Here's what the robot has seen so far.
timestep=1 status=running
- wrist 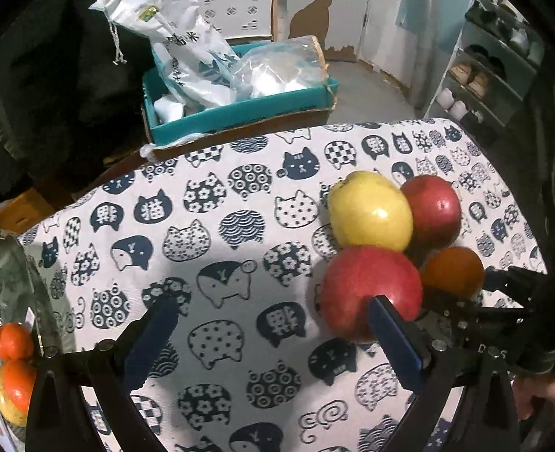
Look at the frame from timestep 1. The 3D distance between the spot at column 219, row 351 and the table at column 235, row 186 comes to 14 cm.
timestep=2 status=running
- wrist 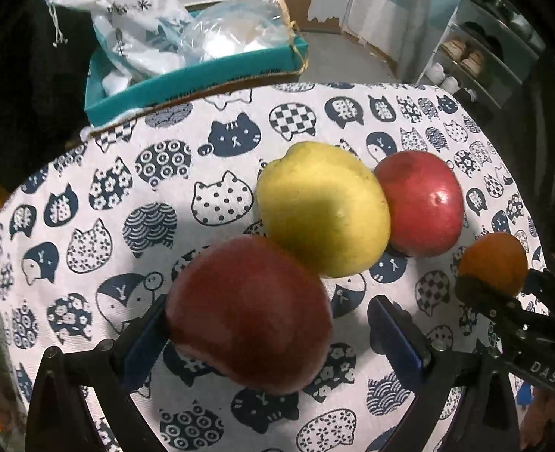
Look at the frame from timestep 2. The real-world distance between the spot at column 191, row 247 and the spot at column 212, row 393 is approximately 9 cm.
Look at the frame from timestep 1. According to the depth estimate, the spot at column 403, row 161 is 26 cm from the camera.
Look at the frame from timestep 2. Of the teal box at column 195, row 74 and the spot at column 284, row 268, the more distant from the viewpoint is the teal box at column 195, row 74.
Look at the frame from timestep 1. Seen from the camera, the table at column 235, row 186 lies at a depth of 21 cm.
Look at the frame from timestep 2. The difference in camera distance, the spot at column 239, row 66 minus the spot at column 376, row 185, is 16 cm.
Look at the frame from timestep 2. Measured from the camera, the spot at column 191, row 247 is 14 cm away.
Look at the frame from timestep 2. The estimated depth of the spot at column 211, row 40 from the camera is 26 cm.
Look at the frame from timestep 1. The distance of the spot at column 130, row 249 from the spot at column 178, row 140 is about 21 cm.
